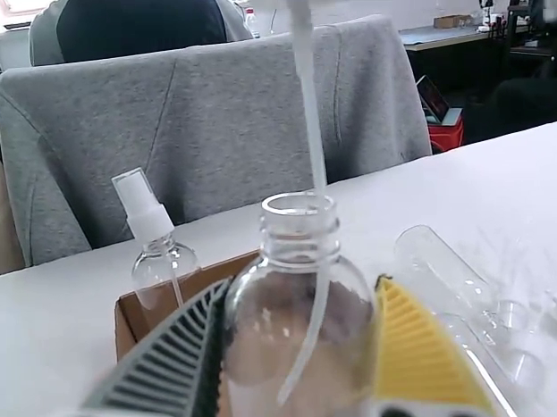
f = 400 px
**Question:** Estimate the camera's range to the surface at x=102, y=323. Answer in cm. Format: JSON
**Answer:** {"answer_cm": 39.5}

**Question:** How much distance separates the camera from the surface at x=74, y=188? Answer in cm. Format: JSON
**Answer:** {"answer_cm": 51.8}

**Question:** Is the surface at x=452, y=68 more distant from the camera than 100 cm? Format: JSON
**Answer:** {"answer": true}

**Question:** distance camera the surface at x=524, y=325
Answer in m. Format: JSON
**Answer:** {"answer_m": 0.295}

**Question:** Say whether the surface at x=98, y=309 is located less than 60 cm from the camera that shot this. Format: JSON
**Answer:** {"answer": true}

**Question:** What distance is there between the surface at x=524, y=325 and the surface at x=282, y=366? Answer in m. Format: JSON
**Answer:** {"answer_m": 0.264}

